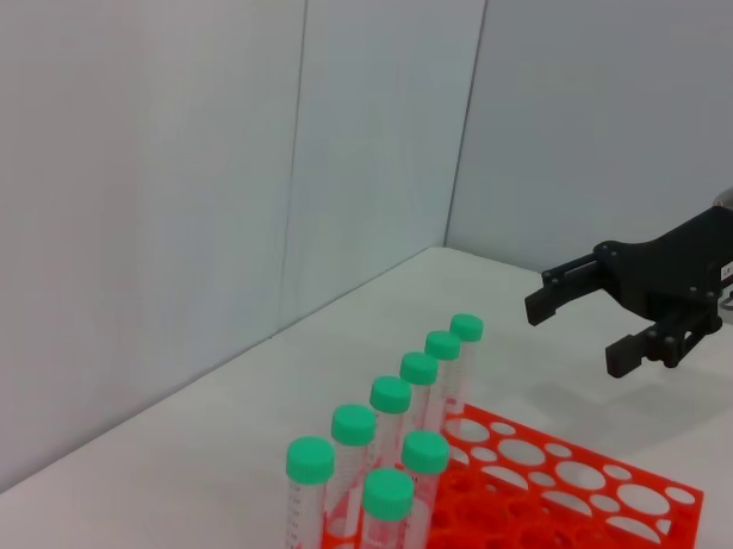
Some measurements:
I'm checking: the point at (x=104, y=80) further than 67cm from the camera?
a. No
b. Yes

a.

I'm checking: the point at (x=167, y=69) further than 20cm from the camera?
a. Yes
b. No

a.

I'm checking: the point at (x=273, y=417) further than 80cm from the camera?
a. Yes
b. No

b.

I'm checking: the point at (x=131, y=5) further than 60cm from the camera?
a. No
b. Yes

a.

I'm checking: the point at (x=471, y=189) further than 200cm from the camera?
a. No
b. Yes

a.

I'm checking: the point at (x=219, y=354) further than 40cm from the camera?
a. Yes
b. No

a.

